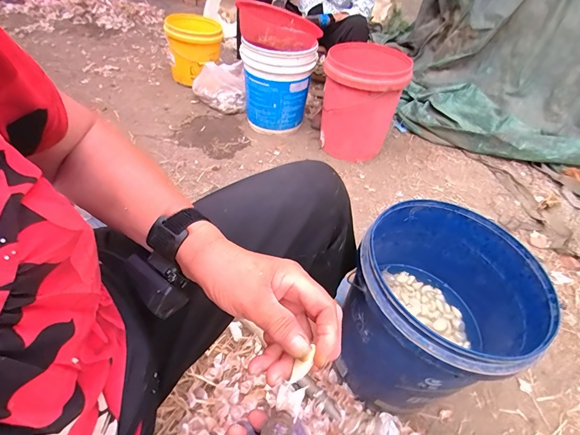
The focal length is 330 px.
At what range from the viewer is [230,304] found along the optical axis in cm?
26.0

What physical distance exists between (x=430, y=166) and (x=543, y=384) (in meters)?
0.866

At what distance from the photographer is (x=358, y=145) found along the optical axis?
4.157 ft

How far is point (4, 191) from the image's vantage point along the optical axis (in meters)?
0.190

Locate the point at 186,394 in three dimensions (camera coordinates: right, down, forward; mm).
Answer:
(-212, 363, 666)

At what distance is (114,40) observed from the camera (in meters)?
1.933

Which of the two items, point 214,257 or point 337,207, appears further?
point 337,207

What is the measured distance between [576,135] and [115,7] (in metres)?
2.584

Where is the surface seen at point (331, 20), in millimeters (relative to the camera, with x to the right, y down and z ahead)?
(187, -874, 1447)

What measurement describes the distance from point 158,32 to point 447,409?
2.345m

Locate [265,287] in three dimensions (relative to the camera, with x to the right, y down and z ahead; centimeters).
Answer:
(-2.0, 5.6, 26.2)

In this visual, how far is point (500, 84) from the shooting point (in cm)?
149.7

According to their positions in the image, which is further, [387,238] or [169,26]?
[169,26]

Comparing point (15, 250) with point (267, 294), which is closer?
point (15, 250)

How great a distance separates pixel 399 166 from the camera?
4.392 ft

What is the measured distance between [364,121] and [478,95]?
2.122ft

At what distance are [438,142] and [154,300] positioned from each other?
58.15 inches

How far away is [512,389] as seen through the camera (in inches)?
29.59

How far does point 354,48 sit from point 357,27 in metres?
0.099

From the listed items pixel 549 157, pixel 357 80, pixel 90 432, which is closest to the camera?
pixel 90 432

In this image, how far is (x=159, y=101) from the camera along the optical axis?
1.504m

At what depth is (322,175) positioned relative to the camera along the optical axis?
442mm

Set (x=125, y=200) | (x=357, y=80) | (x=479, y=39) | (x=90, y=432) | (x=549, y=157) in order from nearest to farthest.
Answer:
1. (x=90, y=432)
2. (x=125, y=200)
3. (x=357, y=80)
4. (x=549, y=157)
5. (x=479, y=39)
